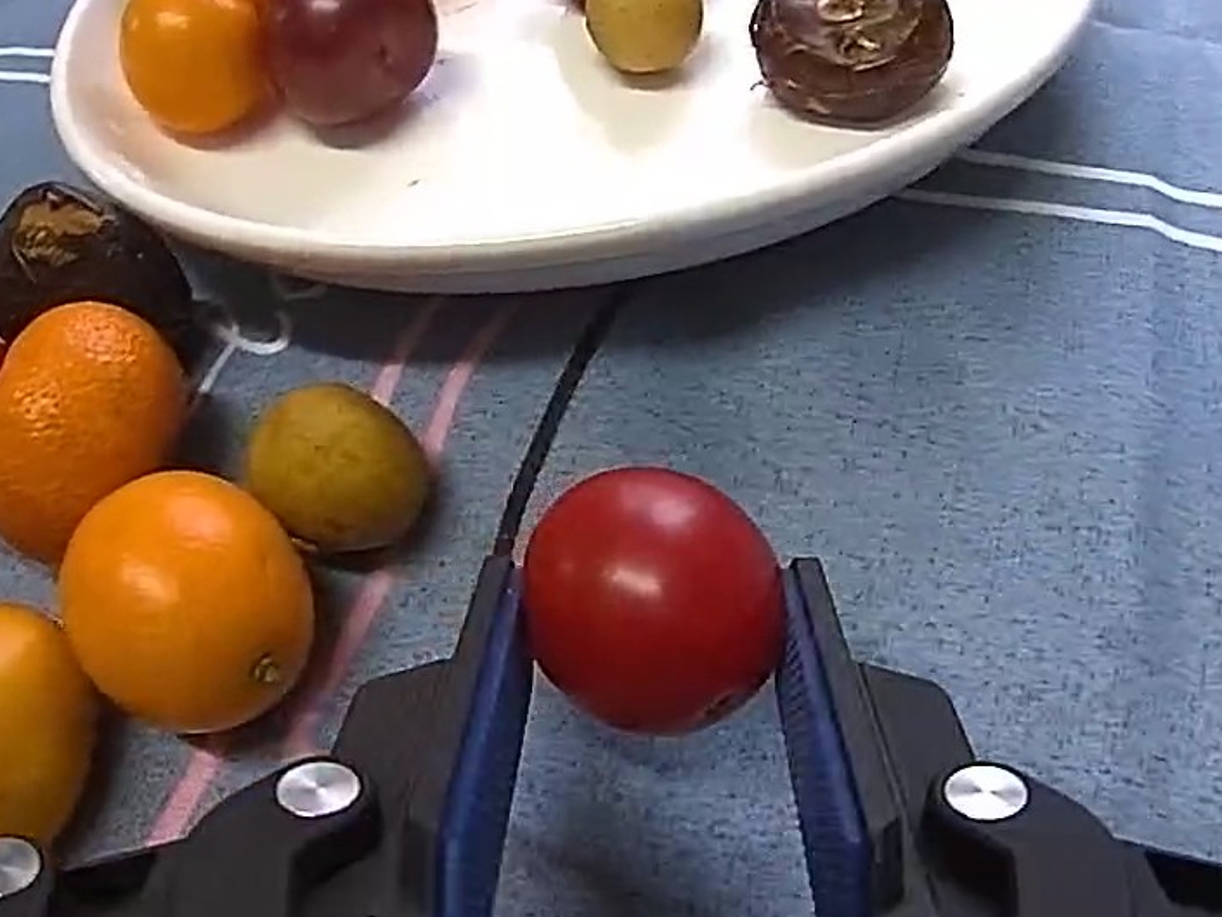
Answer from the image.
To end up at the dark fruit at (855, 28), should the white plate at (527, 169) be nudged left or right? Right.
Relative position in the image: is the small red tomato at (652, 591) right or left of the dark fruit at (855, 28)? Left.
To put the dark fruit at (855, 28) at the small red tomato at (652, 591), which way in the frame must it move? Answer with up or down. Down.
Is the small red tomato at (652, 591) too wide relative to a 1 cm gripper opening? Yes.
